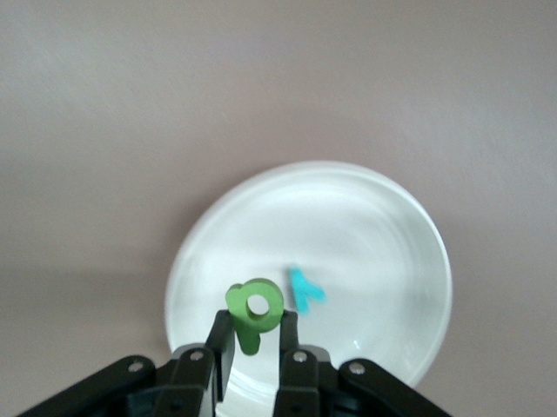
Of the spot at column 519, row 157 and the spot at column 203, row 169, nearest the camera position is the spot at column 203, row 169.
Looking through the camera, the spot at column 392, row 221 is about 239 millimetres away.
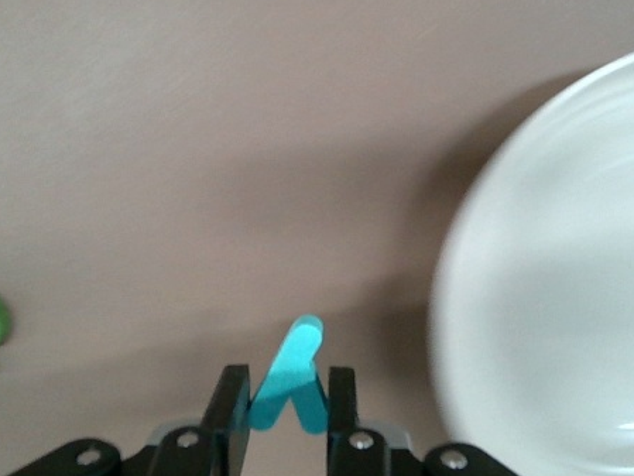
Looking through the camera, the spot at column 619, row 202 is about 206 millimetres away.
